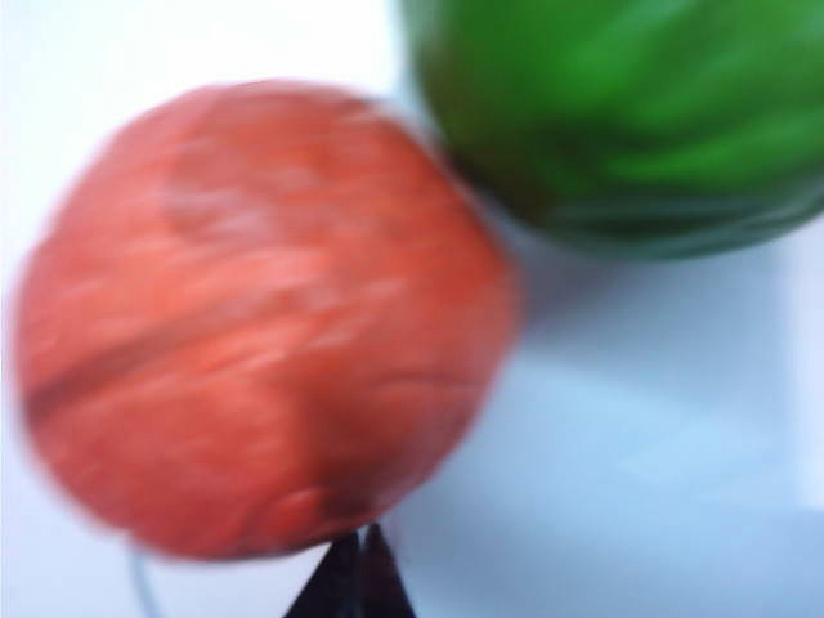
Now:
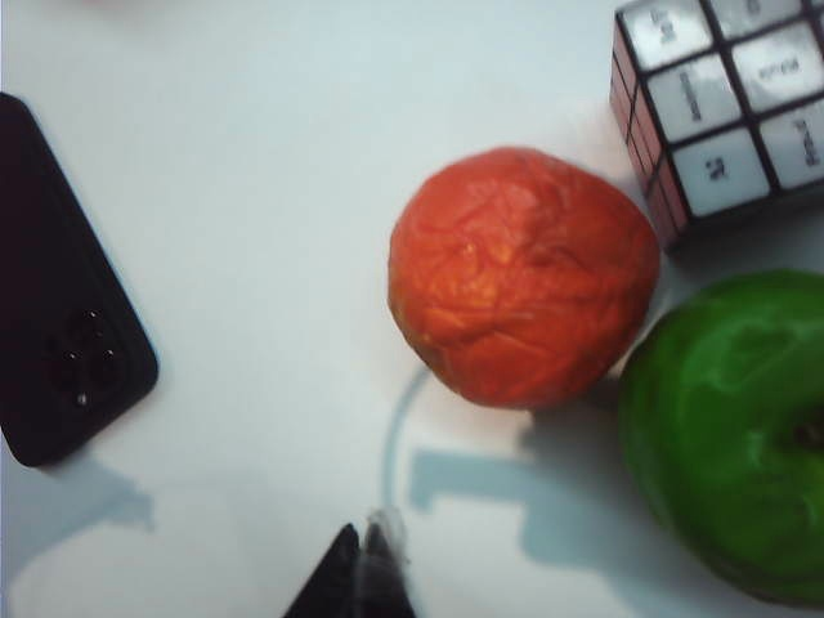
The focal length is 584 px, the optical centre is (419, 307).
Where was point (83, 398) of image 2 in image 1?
out of view
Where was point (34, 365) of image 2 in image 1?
out of view
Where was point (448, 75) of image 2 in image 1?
out of view
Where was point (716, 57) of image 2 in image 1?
out of view
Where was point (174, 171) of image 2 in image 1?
out of view
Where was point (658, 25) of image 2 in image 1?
out of view
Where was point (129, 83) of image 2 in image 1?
out of view
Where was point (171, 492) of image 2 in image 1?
out of view
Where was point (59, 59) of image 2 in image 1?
out of view
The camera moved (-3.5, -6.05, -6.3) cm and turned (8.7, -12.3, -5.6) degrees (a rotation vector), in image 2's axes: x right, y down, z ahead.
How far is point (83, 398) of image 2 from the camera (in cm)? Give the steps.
In image 1: out of view, so can't triangulate
Depth by eye ≈ 24.2 cm
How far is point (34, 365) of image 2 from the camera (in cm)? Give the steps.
In image 1: out of view, so can't triangulate
Depth by eye ≈ 25.0 cm
